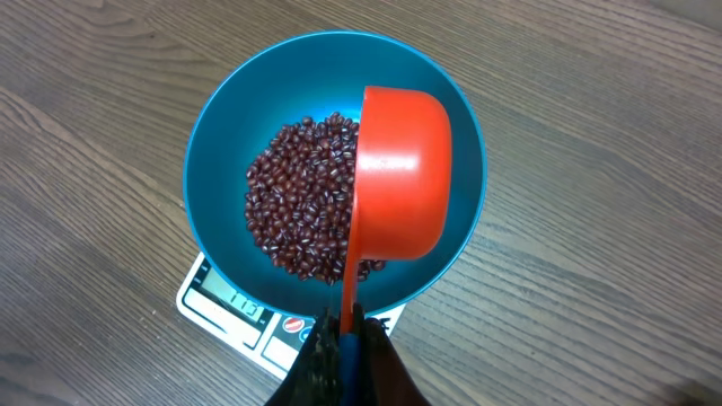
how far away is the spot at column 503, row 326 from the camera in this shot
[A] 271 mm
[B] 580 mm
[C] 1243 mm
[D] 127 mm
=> A
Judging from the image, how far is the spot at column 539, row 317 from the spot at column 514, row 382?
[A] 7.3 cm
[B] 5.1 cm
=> B
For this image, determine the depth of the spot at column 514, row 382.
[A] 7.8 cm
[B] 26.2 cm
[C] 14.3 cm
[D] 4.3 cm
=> B
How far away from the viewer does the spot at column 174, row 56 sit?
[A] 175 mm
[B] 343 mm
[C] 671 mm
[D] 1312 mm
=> B
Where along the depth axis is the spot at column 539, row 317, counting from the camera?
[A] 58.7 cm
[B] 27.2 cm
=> B
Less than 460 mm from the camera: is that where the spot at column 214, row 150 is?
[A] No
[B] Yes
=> B
